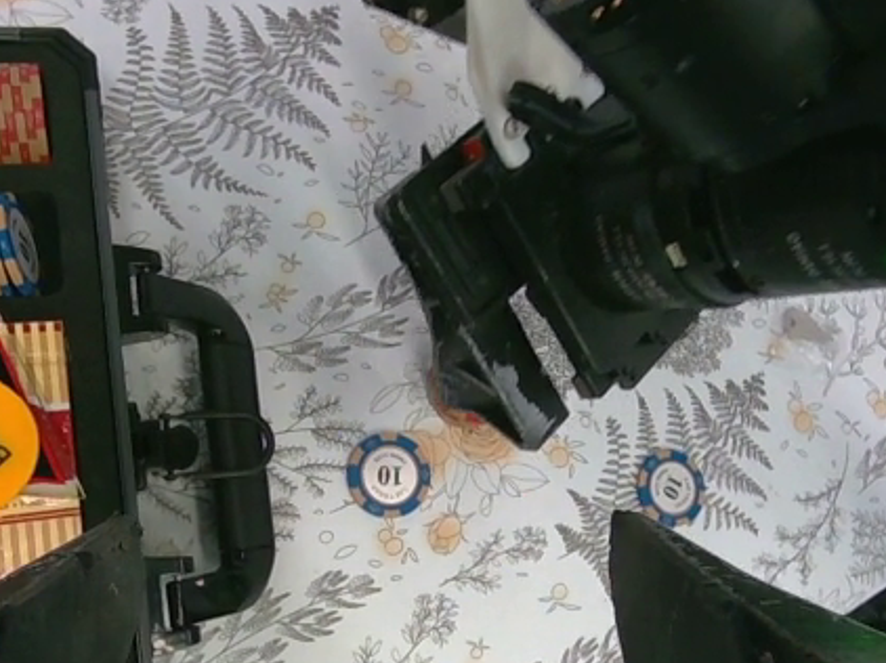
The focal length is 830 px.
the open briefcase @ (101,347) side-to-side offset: Left by 103 mm
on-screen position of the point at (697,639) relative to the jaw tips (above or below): Below
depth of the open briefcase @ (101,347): 307 mm
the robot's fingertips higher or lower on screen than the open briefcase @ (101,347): Lower
